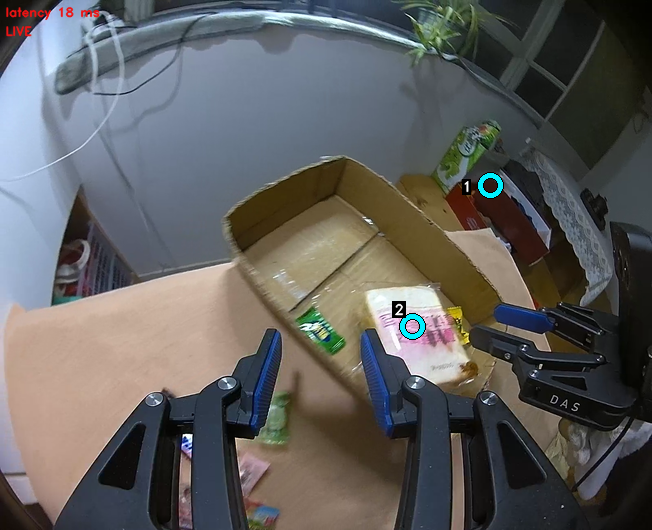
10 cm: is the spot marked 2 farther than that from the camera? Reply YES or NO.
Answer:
YES
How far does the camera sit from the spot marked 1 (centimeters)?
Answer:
59.9 cm
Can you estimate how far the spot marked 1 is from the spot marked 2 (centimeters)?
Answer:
67.5 cm
